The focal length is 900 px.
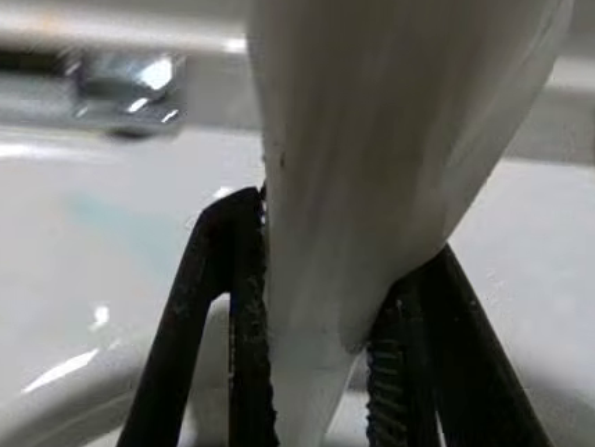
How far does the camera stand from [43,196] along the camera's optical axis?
23.5 centimetres

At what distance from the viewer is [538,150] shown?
25.2cm

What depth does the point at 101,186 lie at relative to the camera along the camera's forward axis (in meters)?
0.238

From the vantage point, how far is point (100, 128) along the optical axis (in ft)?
0.789

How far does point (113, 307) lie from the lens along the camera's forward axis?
22.8 cm

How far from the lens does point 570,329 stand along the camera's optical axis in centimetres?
24.0

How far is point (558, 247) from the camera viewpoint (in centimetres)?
24.7

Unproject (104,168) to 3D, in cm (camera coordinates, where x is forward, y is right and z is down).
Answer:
(24.0, -5.3, -1.5)

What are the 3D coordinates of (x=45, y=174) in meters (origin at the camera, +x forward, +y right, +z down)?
(0.238, -0.069, -0.014)

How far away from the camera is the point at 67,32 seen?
0.686 ft

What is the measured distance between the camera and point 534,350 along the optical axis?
0.778ft

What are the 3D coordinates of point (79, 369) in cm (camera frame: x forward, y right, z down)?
(22.2, -5.6, 3.7)
